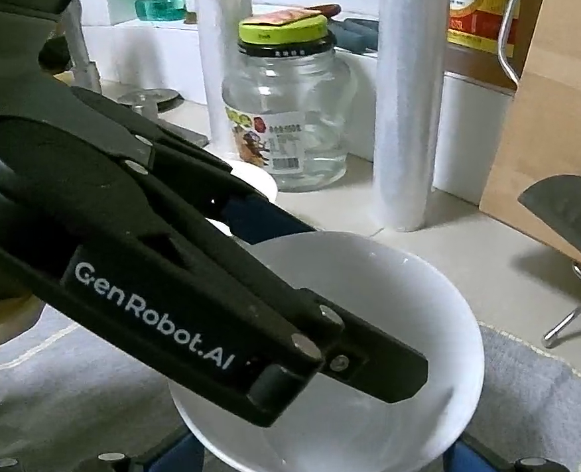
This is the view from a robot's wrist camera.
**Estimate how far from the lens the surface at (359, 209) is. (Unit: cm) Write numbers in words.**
forty-one centimetres

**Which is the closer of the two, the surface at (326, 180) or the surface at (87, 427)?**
the surface at (87, 427)

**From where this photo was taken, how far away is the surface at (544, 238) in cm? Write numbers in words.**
twenty-seven centimetres

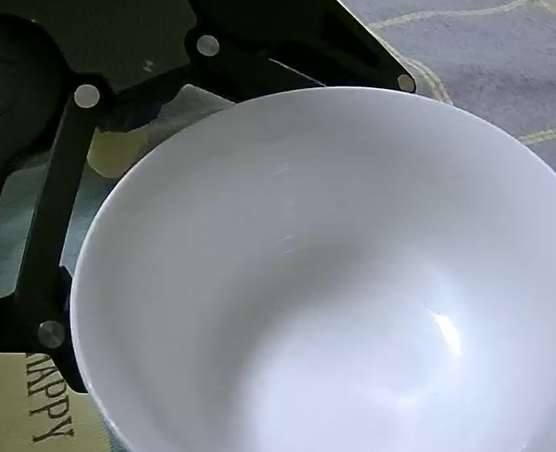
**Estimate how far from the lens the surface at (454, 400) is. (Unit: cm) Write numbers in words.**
twelve centimetres

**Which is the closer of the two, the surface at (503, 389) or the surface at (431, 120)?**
the surface at (503, 389)

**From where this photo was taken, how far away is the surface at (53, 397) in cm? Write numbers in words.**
twenty-one centimetres

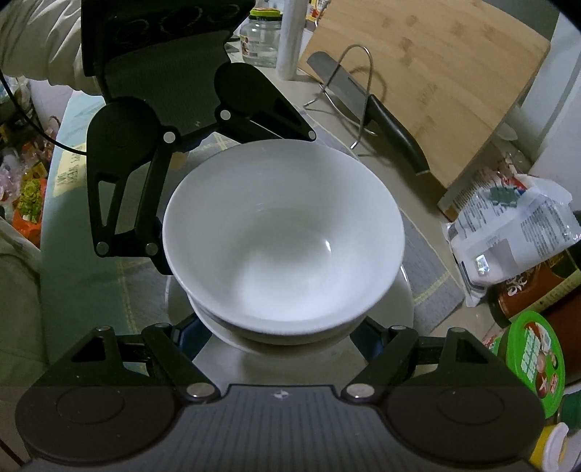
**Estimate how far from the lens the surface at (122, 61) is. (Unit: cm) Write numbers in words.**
ten centimetres

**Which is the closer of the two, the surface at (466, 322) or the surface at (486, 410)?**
the surface at (486, 410)

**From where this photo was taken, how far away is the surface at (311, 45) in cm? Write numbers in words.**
thirty-eight centimetres

